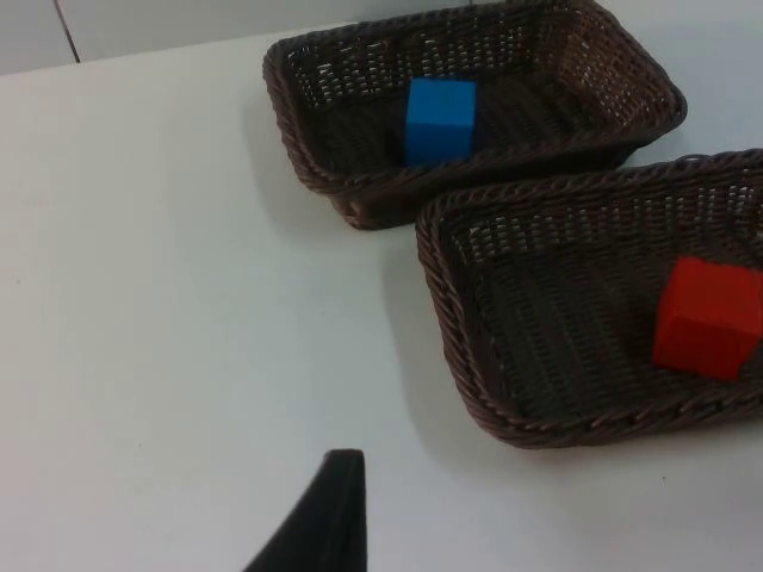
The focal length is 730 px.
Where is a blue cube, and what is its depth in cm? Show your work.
Pixel: (440, 120)
Edges: (404, 122), (473, 126)
Apparent size = sqrt((473 - 404)^2 + (126 - 122)^2) = 69 px
Actual size: about 5.0 cm
Depth = focal length * actual size / apparent size = 730 * 5.0 / 69 = 52.9 cm
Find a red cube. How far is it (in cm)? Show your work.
Pixel: (707, 317)
Edges: (700, 374), (721, 265)
Apparent size = sqrt((721 - 700)^2 + (374 - 265)^2) = 111 px
Actual size: about 6.7 cm
Depth = focal length * actual size / apparent size = 730 * 6.7 / 111 = 44.1 cm
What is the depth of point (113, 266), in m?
0.531
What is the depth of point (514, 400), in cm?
44.2
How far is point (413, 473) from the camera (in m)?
0.425
